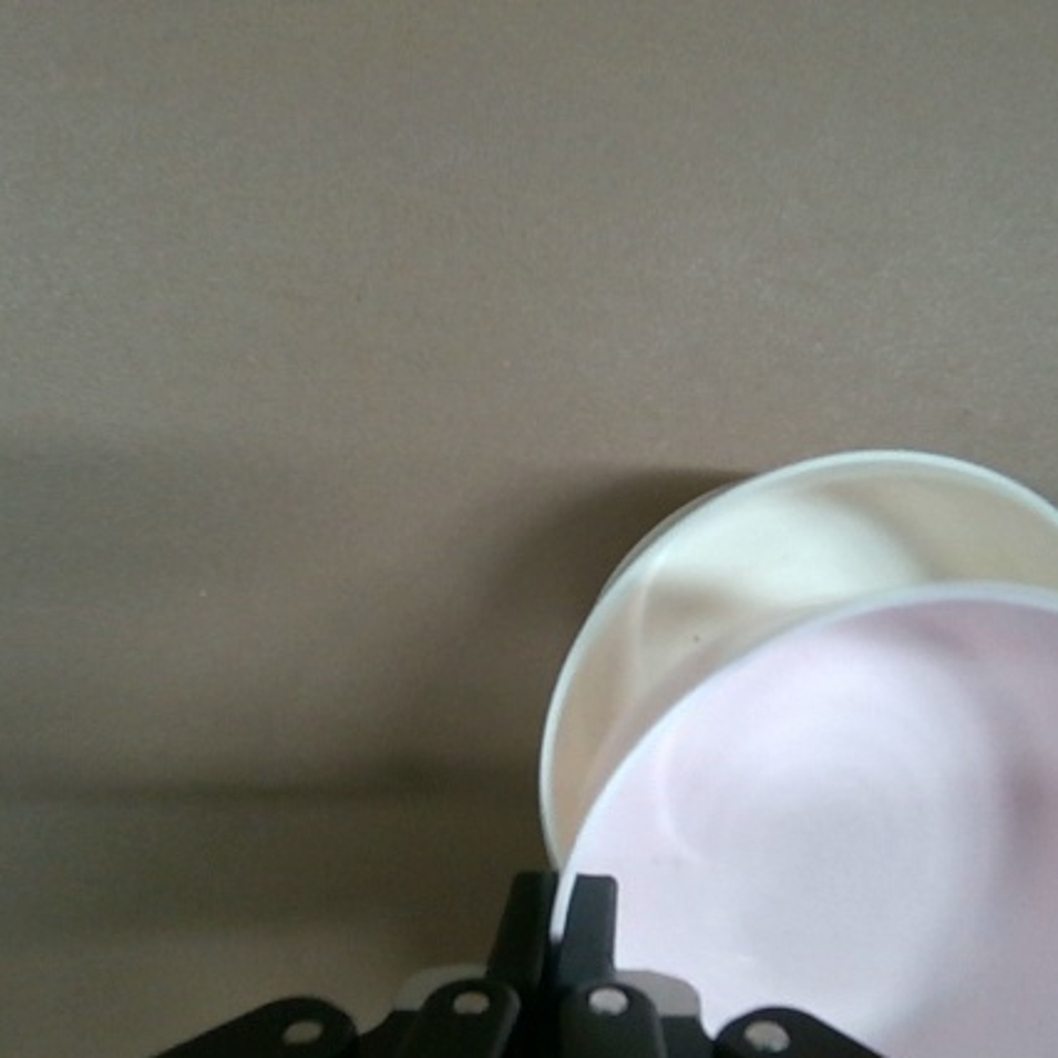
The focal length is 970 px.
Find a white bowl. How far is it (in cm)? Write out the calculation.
Location: (810, 535)
Edges: (546, 716), (1050, 504)
Size in the image = √((1050 − 546)² + (716 − 504)²) = 547 px
Real size ≈ 12.7 cm
Distance from the camera = focal length × real size ÷ size in the image = 970 × 12.7 ÷ 547 = 22.5 cm
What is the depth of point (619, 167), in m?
0.20
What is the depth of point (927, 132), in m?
0.21
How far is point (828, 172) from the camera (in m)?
0.20
